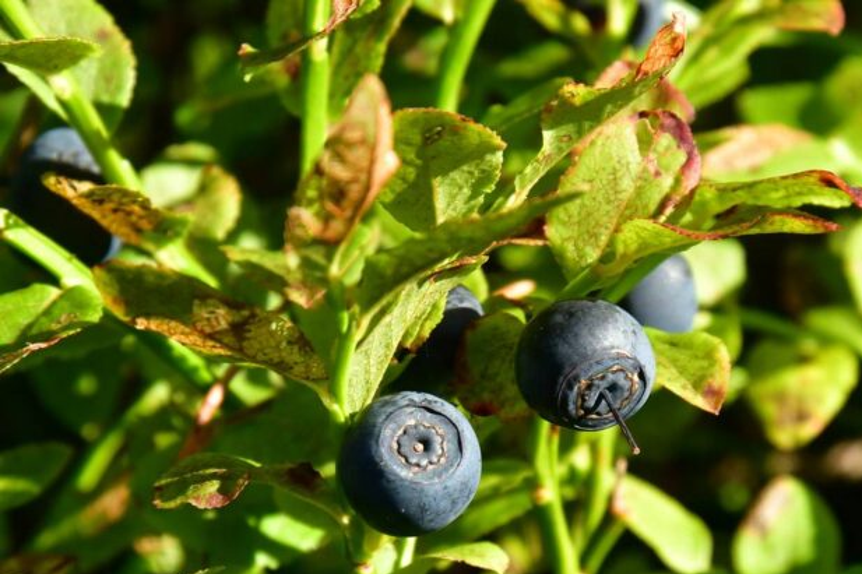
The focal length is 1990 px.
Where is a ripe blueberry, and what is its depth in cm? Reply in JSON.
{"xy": [586, 365], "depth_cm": 11.1}
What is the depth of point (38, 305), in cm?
12.5
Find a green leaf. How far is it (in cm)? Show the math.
Location: (206, 317)
Edge pixels: (94, 273), (326, 373)
Size in pixels = sqrt((326 - 94)**2 + (373 - 273)**2) = 253 px
True size ~ 1.4 cm
Distance = focal length * true size / size in pixels = 1990 * 1.4 / 253 = 11.0 cm
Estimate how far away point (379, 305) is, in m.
0.11
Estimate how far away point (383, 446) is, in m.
0.11
